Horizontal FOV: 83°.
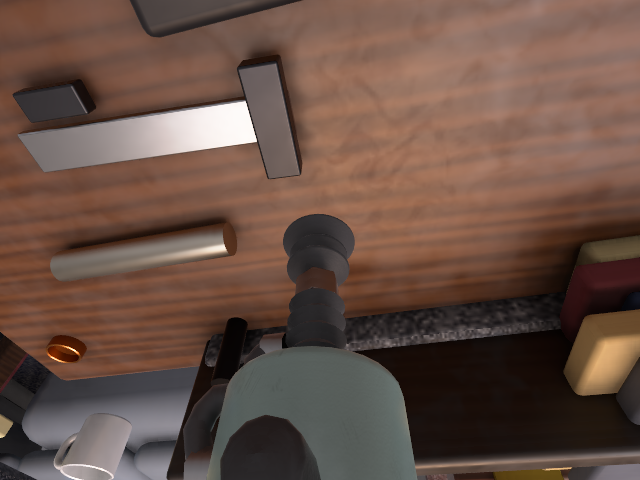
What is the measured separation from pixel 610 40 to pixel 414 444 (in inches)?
13.69

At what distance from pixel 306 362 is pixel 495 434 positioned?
33.0 centimetres

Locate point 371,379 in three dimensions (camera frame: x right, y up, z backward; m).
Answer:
(0.010, -0.027, -0.068)

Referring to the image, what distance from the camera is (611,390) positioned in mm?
318

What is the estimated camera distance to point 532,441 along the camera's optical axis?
0.31 meters

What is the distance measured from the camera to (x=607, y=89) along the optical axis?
0.859 feet

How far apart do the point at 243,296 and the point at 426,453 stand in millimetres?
241

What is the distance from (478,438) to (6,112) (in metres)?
0.47

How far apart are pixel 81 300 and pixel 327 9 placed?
1.342 feet

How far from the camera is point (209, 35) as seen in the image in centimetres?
24.4

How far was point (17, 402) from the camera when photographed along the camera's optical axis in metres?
2.01

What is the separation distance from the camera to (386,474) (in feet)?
0.19

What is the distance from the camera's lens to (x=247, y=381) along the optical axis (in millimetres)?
69

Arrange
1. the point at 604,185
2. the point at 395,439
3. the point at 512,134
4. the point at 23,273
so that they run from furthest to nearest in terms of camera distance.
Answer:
the point at 23,273 > the point at 604,185 > the point at 512,134 > the point at 395,439

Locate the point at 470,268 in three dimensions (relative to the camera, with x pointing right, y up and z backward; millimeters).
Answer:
(159, -30, -379)

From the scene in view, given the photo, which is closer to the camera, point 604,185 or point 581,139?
point 581,139

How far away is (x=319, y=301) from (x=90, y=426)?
683 mm

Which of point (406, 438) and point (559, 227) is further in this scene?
point (559, 227)

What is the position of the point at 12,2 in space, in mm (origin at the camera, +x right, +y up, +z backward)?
(-201, 155, -234)

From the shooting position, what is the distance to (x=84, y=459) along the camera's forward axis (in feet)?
1.80

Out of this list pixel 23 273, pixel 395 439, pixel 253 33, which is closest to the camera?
pixel 395 439

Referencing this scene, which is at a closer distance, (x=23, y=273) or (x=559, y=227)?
(x=559, y=227)

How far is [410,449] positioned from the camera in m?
0.07
